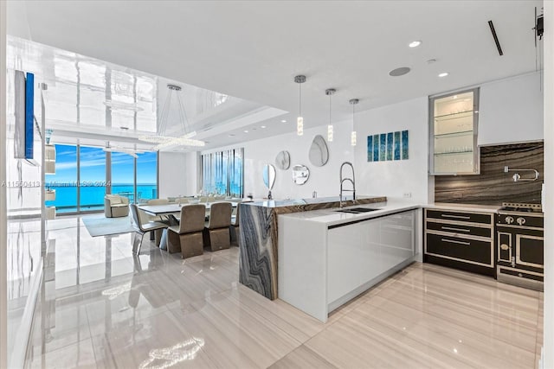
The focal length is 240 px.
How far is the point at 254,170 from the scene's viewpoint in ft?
26.7

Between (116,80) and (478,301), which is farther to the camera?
(116,80)

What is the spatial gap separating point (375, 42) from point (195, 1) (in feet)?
5.47

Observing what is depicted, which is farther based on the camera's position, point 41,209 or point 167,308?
point 41,209

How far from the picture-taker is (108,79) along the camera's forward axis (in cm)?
400

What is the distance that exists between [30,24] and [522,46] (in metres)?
4.54

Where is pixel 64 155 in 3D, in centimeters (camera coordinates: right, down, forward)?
(-888, -123, 1017)

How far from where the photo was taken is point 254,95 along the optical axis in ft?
12.7

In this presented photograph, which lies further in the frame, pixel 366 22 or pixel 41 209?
pixel 41 209

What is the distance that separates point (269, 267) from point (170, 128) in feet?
20.6

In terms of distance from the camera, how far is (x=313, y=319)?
7.52 ft

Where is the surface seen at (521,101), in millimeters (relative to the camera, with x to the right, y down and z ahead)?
(3112, -1058, 3100)

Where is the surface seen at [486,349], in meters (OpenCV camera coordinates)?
(1.62, 1.28, 1.88)

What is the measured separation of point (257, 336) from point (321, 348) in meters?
0.53

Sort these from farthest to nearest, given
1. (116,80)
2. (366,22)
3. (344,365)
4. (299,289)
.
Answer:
(116,80)
(299,289)
(366,22)
(344,365)

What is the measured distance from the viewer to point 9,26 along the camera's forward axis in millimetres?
1471

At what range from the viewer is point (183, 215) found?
13.4 feet

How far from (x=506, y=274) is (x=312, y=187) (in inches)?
156

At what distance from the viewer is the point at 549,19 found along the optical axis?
861mm

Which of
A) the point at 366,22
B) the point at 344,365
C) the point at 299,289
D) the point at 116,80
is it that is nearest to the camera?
the point at 344,365

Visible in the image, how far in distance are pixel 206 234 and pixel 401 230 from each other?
3488 millimetres

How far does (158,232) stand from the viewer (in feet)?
16.3

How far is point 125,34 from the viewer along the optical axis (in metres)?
2.21
